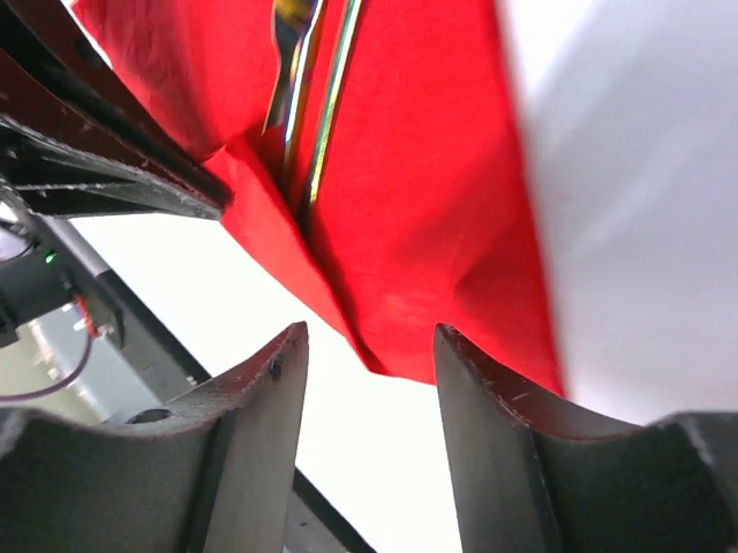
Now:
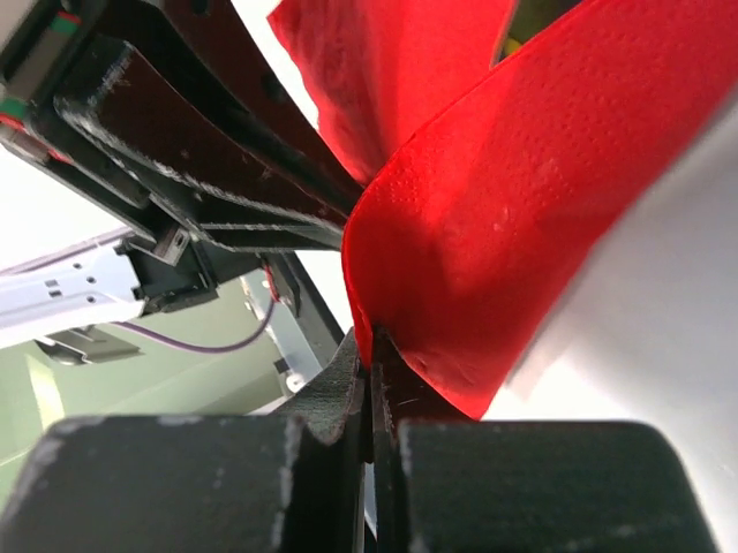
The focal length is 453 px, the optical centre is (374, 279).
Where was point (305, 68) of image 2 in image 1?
[114, 53]
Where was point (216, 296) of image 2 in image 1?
[16, 339]
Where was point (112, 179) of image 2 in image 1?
out of view
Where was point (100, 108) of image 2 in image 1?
out of view
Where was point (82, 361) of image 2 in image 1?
out of view
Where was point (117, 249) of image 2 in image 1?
out of view
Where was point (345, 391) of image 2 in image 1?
on the gripper
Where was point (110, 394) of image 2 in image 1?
out of view
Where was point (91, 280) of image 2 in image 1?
out of view
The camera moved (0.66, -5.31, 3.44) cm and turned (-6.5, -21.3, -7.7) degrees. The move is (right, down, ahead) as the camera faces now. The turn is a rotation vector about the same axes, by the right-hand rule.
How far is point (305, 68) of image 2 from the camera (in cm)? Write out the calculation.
Same point in image 1: (114, 53)
Lens distortion: small
Corrected for the turn = (114, 53) rotated by (6.5, 21.3, 7.7) degrees = (329, -4)
Disparity in y = -4 − 68 = -72 px
Pixels from centre = -4 − 279 = -283 px
Depth = (focal length × move down − pixels from centre × move ahead) / disparity = (453 × (-5.31) − (-283) × 3.44) / (-72) = (-2405.43 − (-973.52)) / (-72) = -1431.91 / (-72) = 19.9 cm
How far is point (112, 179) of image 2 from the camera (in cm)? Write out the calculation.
Same point in image 1: out of view, so can't triangulate
Depth by eye ≈ 14.5 cm
